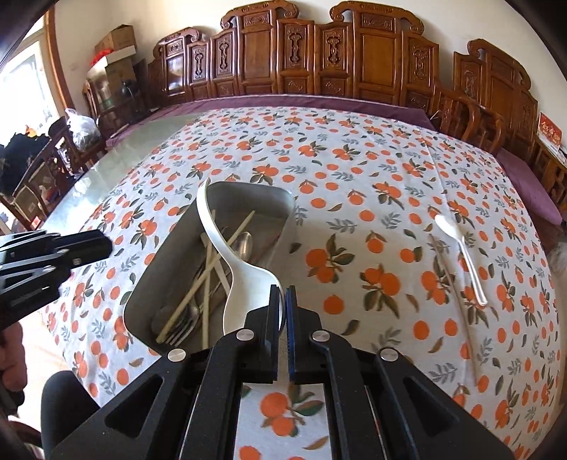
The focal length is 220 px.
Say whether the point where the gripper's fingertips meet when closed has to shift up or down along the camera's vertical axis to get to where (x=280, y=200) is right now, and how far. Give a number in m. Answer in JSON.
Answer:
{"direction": "up", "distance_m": 0.082}

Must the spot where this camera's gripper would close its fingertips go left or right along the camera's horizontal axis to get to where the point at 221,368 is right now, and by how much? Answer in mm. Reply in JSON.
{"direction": "left", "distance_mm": 21}

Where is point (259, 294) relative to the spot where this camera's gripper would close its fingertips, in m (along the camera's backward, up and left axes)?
(-0.012, -0.001, 0.016)

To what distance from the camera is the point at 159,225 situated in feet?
1.012

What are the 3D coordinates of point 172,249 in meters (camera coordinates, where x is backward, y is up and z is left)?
(-0.224, -0.012, 0.124)

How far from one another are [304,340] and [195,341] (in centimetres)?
16.5

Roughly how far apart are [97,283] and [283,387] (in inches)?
12.23

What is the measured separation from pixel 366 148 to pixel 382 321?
0.345m

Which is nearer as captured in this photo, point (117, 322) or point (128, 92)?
point (117, 322)

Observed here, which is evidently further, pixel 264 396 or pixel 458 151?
pixel 458 151

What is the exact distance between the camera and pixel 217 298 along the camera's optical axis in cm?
22.5

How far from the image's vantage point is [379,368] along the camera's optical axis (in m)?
0.060

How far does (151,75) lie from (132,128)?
66.2cm

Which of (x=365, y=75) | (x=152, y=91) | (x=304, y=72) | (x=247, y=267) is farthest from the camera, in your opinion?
(x=152, y=91)

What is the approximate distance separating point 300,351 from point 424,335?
18.3cm

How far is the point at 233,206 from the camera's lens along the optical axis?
294 mm

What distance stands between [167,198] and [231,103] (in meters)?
0.992

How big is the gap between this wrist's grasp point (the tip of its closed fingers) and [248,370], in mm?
66

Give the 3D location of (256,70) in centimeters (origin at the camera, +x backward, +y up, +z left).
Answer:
(-104.6, 103.9, 15.7)

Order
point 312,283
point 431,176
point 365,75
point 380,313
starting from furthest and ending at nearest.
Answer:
point 365,75
point 431,176
point 312,283
point 380,313

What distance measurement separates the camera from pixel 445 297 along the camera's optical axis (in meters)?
0.196

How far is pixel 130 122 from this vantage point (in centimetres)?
122.1

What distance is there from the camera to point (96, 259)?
0.126m

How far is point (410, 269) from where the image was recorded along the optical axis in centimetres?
22.6

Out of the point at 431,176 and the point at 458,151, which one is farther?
the point at 458,151

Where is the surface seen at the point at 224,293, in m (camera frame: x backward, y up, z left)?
(-0.228, -0.059, 0.063)

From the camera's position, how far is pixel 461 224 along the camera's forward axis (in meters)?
0.258
